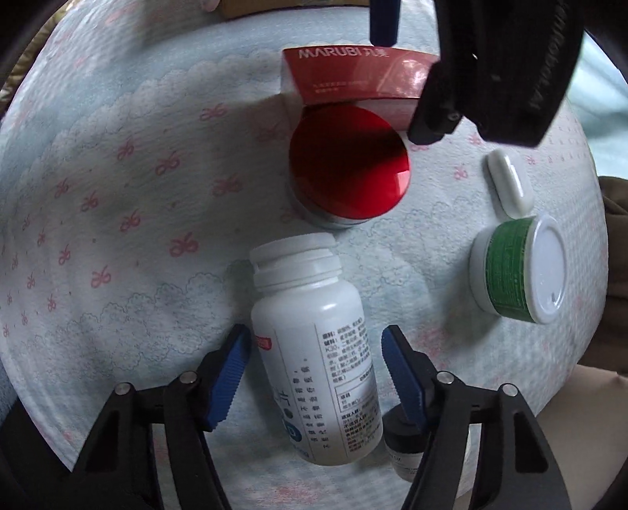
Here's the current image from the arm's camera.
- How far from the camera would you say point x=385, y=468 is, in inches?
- Somewhere near 5.1 in.
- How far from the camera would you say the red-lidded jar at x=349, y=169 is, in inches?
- Somewhere near 3.6 in.
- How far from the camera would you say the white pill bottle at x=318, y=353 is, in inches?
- Somewhere near 3.3 in.
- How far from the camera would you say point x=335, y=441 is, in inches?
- Somewhere near 3.4 in.
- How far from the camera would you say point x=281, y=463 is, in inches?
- Somewhere near 4.5 in.
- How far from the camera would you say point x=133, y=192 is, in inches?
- Somewhere near 3.9 in.
